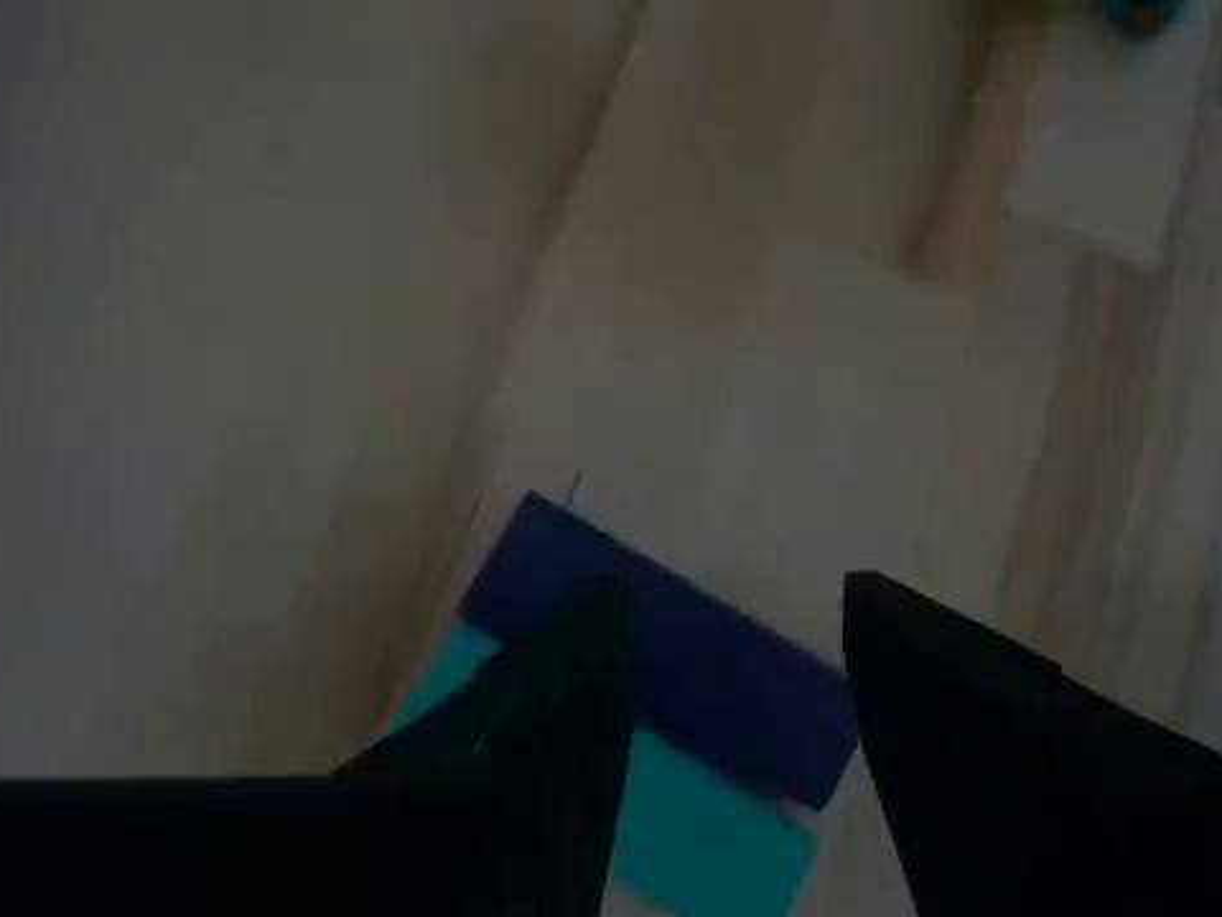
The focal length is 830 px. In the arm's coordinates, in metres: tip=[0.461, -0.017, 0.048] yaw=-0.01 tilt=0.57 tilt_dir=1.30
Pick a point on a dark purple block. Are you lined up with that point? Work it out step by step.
Dark purple block: pixel (737, 696)
Going straight down, the gripper lands at: (683, 610)
Offset right in the image ≈ 0.010 m
Offset up in the image ≈ -0.016 m
Image right, in the arm's axes = (cos(yaw), sin(yaw)) = (cos(-0.01), sin(-0.01)) = (1.000, -0.010)
Image up, in the arm's axes = (-sin(yaw), cos(yaw)) = (0.010, 1.000)
Move = offset right * image right + offset up * image up = 0.010 * (1.000, -0.010) + (-0.016) * (0.010, 1.000) = (0.010, -0.016) m
New position = tip + move = (0.461, -0.017) + (0.010, -0.016) = (0.471, -0.033) m
Distance to move = sqrt(0.010^2 + (-0.016)^2) = 0.019 m
Lined up (within 0.02 m)? 0.019 < 0.02, so yes
